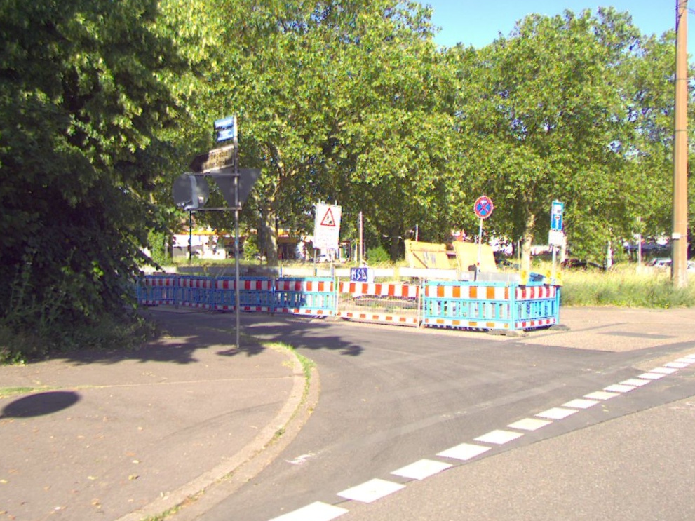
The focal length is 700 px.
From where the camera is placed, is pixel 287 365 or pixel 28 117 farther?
pixel 287 365

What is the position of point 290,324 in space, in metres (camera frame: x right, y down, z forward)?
(-1.37, 1.45, 16.49)

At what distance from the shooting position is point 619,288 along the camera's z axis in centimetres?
2339

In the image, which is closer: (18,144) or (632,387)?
(18,144)

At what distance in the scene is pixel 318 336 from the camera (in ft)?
45.6

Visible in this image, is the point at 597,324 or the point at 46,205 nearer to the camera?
the point at 46,205

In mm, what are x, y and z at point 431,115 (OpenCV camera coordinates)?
(3296, -5679, 29200)

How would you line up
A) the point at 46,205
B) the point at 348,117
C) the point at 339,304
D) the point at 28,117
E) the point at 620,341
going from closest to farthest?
1. the point at 28,117
2. the point at 46,205
3. the point at 620,341
4. the point at 339,304
5. the point at 348,117

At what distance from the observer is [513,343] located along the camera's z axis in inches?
528

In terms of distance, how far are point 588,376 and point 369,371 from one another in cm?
280

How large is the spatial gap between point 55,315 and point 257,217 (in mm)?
42796

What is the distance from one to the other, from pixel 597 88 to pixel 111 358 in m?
38.4

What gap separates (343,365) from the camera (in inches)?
394

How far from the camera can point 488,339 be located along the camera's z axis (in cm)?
1411

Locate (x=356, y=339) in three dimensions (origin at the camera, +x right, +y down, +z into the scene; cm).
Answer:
(13, 146, 1361)

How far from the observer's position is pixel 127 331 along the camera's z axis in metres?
10.4

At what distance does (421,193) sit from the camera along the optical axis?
95.7ft

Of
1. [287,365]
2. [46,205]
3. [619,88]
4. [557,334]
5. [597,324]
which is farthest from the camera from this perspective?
[619,88]

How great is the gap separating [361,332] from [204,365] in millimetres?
6303

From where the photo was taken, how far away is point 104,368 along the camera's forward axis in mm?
8047

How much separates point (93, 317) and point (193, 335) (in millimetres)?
1894

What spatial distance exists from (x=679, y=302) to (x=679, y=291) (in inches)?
24.4

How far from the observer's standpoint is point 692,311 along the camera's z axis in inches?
860
